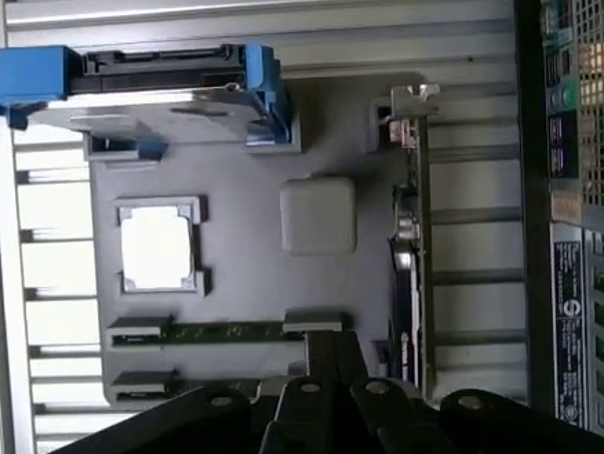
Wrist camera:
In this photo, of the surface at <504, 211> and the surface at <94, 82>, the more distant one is the surface at <504, 211>.
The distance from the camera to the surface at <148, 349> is 332 millimeters.
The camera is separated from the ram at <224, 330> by 343 millimeters.
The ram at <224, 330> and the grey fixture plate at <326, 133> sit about 139 millimeters from each other.
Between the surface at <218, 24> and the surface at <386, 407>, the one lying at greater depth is the surface at <218, 24>.
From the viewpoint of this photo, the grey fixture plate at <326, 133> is 340 millimeters away.
